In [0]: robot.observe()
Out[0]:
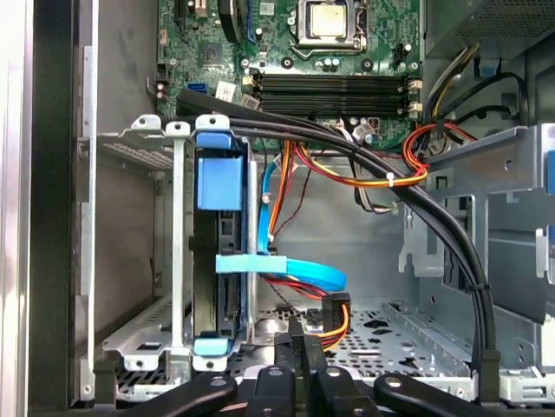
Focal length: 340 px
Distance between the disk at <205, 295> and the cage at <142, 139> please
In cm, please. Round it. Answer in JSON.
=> {"result_cm": 9}
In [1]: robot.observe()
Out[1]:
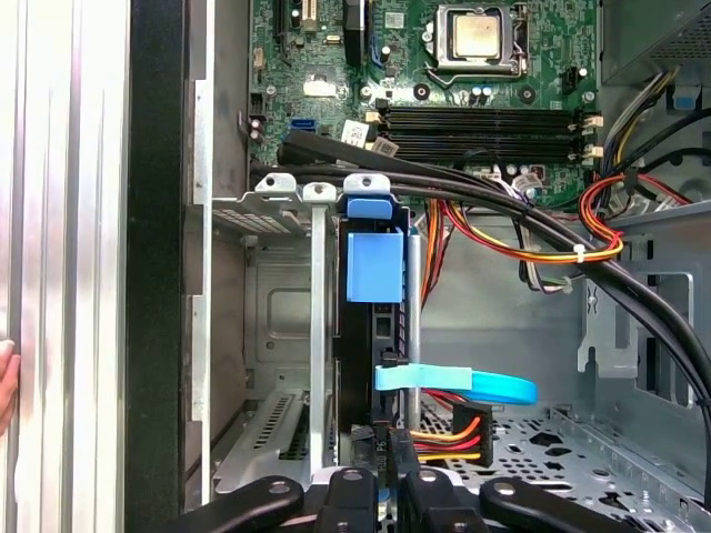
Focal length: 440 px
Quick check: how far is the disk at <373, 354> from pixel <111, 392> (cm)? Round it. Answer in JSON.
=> {"result_cm": 25}
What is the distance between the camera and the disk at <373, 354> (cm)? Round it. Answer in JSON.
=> {"result_cm": 17}
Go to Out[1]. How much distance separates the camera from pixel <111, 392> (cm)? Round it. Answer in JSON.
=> {"result_cm": 32}
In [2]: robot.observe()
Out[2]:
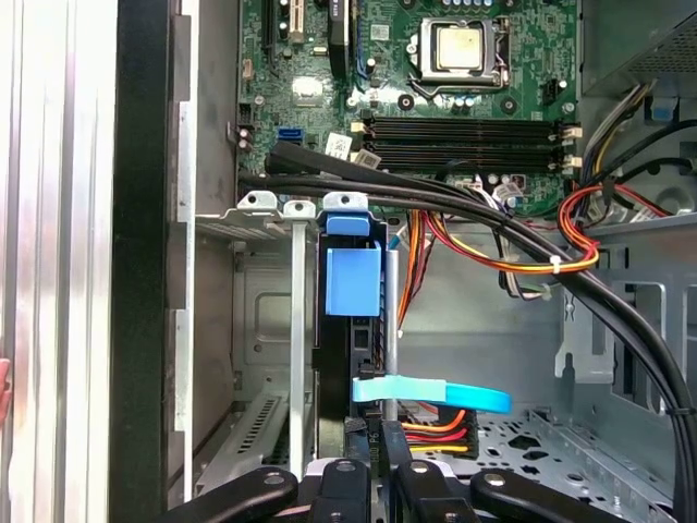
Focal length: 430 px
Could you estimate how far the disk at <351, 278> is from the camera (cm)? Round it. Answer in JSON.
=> {"result_cm": 17}
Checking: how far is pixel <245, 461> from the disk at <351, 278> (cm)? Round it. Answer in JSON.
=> {"result_cm": 11}
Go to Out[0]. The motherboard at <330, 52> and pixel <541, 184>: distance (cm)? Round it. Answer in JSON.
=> {"result_cm": 22}
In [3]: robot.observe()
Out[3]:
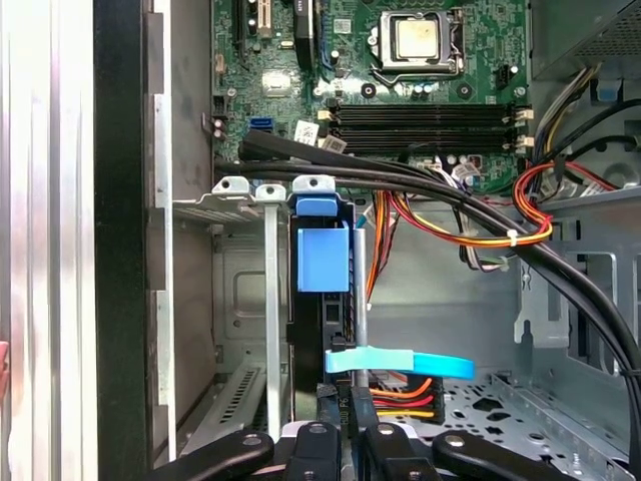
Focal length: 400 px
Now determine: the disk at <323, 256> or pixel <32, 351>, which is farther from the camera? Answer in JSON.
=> {"result": "pixel <32, 351>"}
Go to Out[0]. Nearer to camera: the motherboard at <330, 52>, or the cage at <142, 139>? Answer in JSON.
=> {"result": "cage"}
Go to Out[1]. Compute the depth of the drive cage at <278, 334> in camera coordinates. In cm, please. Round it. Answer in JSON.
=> {"result_cm": 32}
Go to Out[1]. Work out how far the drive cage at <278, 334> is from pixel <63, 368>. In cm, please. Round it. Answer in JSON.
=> {"result_cm": 16}
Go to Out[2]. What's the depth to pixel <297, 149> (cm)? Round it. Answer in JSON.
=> {"result_cm": 24}
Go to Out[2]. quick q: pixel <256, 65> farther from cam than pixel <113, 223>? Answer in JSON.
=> {"result": true}
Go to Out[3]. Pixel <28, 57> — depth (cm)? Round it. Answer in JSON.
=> {"result_cm": 32}
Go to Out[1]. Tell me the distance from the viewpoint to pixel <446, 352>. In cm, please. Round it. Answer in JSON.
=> {"result_cm": 32}
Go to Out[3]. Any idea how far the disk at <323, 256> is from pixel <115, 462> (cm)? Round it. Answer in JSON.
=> {"result_cm": 11}
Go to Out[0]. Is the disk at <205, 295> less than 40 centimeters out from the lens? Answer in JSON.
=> {"result": true}
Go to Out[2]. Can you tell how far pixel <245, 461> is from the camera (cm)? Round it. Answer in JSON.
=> {"result_cm": 20}
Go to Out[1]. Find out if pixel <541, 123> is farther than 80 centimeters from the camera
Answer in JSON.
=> {"result": false}
